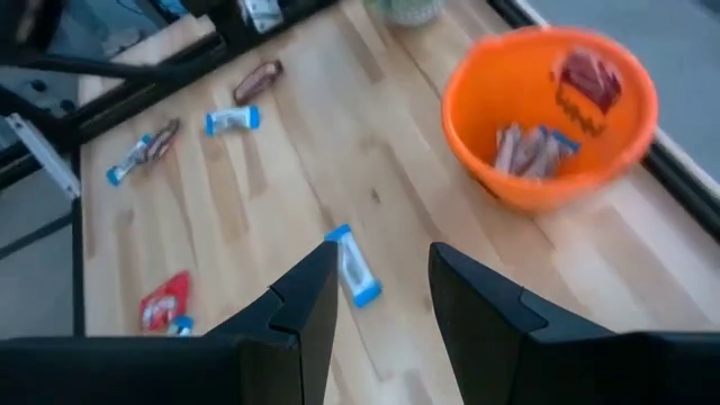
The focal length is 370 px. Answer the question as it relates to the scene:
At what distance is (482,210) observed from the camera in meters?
0.424

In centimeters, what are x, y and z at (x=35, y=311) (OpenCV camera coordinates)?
(-147.1, 51.2, 165.7)

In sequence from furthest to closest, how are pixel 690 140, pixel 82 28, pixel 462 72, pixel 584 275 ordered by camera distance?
pixel 82 28, pixel 690 140, pixel 584 275, pixel 462 72

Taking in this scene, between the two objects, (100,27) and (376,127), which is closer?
(376,127)

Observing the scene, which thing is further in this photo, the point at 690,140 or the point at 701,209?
the point at 690,140

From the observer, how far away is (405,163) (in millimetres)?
475

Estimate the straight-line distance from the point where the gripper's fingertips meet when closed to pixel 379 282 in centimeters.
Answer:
32.3

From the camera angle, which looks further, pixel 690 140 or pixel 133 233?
pixel 690 140

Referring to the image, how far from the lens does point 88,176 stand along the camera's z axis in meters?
0.632

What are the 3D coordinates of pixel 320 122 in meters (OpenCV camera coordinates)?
(-0.055, -0.113, 0.540)

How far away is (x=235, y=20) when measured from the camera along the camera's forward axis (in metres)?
0.602

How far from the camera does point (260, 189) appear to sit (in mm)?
521

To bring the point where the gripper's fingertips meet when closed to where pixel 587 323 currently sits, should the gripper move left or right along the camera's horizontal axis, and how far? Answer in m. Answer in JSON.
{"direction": "right", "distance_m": 0.028}

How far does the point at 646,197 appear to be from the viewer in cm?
38.2

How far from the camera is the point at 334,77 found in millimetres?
566

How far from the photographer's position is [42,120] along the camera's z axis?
60.5cm

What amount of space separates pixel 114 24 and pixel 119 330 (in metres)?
2.406

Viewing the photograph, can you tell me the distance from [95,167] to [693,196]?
0.841 metres

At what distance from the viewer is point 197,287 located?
0.487 metres

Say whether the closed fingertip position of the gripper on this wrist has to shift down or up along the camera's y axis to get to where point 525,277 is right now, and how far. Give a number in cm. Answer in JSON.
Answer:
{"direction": "down", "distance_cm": 6.4}

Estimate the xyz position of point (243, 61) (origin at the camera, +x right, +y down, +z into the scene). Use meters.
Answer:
(-0.199, -0.241, 0.638)

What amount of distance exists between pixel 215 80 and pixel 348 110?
269 mm

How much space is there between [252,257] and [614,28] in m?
1.625

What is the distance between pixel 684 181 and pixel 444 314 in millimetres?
413

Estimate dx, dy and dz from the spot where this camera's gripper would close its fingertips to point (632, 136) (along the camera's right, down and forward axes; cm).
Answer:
(21.0, -6.9, 18.2)

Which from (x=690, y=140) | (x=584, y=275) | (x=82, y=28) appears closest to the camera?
(x=584, y=275)

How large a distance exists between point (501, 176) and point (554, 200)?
5.5cm
